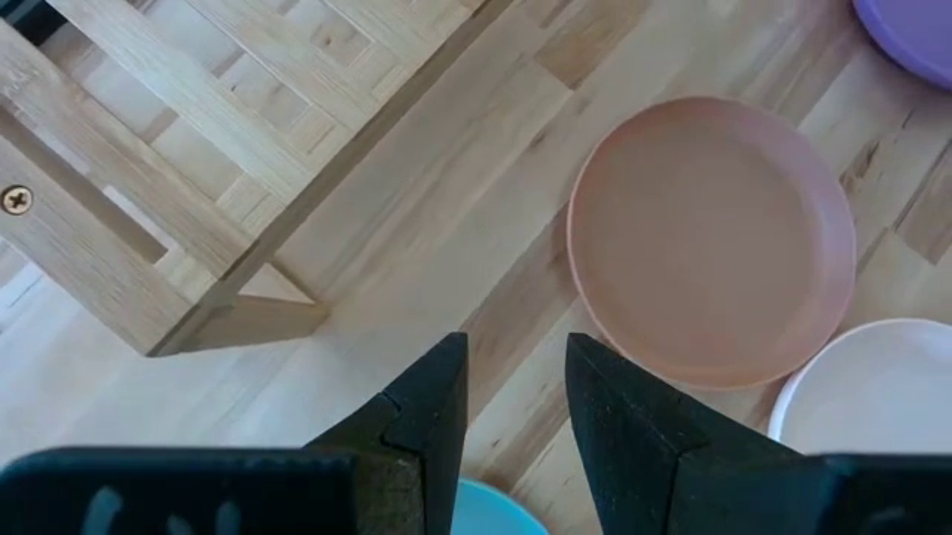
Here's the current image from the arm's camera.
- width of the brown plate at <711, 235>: 19cm
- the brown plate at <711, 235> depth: 32cm
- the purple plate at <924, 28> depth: 35cm
